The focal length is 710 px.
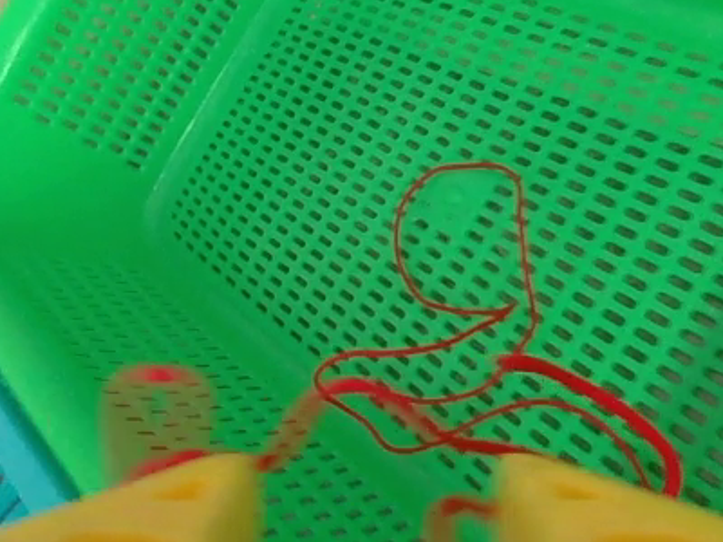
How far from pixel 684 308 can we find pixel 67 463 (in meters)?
0.19

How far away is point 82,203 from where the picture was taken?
340mm

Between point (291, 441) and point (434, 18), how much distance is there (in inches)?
7.25

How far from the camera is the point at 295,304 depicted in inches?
11.97

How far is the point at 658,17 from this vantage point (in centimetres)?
24.5

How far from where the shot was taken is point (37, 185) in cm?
32.6

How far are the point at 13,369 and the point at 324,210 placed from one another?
0.445 ft

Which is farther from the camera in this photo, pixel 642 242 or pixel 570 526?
pixel 642 242

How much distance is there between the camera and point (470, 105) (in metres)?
0.28

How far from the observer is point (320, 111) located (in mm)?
320

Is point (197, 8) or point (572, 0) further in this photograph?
point (197, 8)

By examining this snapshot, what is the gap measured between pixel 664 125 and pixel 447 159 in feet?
0.27

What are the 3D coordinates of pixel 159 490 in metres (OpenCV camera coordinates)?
(-0.023, 0.025, 0.082)

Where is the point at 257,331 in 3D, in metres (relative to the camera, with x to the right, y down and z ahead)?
(-0.045, 0.026, 0.312)

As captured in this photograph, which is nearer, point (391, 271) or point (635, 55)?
point (635, 55)

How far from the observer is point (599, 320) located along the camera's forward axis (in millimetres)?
237

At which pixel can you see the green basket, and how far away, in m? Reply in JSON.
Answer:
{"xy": [244, 31], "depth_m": 0.352}

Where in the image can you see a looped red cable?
(568, 380)

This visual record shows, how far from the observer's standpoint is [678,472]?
0.697 ft
